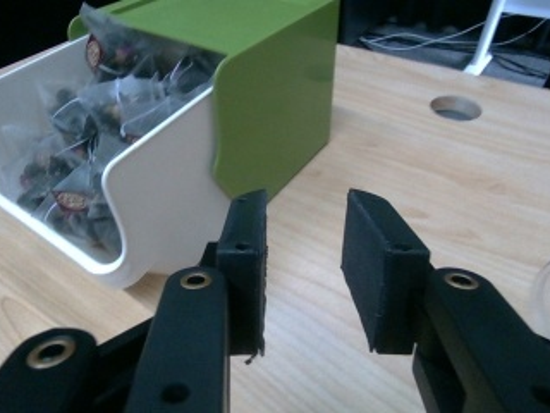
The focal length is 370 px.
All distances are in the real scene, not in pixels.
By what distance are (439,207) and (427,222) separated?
0.068 feet

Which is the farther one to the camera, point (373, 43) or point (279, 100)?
point (373, 43)

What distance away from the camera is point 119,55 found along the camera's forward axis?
0.779ft

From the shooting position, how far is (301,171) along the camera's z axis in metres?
0.326

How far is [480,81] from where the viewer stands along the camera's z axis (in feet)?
1.384

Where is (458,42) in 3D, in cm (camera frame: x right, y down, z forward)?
(89.6, -80.5, 183.2)

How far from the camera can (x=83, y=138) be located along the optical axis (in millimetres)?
218

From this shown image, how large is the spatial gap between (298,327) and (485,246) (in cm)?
14.4

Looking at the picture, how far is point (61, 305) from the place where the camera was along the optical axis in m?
0.242

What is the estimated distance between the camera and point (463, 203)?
290mm

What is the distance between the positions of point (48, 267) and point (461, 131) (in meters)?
0.371

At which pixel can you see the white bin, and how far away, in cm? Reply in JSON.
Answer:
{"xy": [155, 198], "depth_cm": 19.4}

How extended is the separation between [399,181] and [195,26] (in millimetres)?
196

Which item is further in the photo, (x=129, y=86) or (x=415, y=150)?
(x=415, y=150)

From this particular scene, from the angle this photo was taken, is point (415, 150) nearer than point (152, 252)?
No

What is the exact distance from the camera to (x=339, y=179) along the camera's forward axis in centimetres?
31.7

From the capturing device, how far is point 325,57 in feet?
0.924

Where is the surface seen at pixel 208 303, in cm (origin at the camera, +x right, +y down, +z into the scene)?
(-1.1, 1.6, 6.3)
